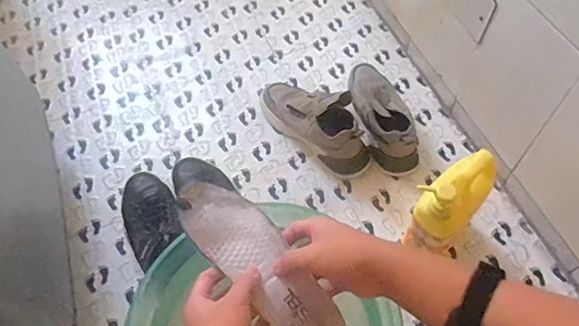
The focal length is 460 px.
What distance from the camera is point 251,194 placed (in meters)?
0.913

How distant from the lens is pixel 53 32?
3.883 ft

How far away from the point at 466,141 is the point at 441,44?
0.701 ft

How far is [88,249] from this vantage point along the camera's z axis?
87.4 cm

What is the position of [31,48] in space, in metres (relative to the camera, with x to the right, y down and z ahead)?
(-0.626, -0.279, 1.154)

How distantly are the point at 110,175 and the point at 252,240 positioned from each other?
0.545 m

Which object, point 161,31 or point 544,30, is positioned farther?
point 161,31

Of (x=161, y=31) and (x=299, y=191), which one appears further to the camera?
(x=161, y=31)

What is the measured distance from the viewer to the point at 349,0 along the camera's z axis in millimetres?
1207

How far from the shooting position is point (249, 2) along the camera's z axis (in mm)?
1216

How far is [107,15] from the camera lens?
1.205m

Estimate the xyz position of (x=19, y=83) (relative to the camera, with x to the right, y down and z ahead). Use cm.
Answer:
(-46.3, -13.7, 81.8)

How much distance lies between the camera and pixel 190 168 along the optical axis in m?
0.905

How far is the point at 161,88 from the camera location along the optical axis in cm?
106.8

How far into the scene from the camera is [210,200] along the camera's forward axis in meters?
0.575

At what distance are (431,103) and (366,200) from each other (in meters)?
0.296

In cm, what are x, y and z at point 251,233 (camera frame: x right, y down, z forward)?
(-4.3, 8.0, 52.5)

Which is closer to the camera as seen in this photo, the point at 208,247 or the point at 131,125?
the point at 208,247

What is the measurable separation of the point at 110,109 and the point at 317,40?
0.509 meters

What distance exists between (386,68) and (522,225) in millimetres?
460

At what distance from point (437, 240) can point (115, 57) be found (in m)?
0.854

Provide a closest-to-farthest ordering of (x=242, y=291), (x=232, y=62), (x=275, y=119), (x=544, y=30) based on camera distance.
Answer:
(x=242, y=291)
(x=544, y=30)
(x=275, y=119)
(x=232, y=62)

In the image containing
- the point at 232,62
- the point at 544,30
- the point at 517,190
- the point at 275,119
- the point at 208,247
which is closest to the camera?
the point at 208,247
